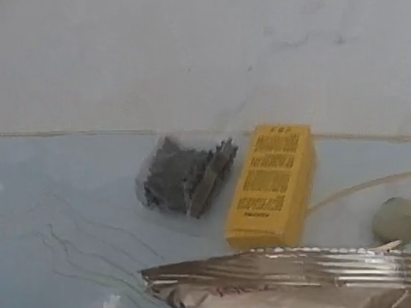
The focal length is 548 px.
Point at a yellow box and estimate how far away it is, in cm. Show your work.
Pixel: (272, 186)
Edges: (237, 180), (308, 194)
Size in the image = sqrt((308 - 237)**2 + (194 - 180)**2) = 72 px
Real size ~ 3.8 cm
Distance = focal length * real size / size in the image = 548 * 3.8 / 72 = 28.9 cm
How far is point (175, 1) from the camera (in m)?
0.472
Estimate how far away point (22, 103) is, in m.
0.455
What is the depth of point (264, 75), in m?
0.379
